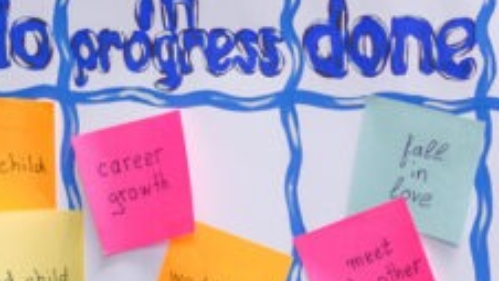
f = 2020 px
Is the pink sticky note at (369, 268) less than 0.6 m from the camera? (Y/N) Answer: N
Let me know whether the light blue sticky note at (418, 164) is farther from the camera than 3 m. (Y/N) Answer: N
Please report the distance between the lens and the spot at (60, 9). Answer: about 1.23 m
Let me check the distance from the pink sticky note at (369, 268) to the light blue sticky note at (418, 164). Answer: about 0.07 m
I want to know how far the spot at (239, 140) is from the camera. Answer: about 1.23 m
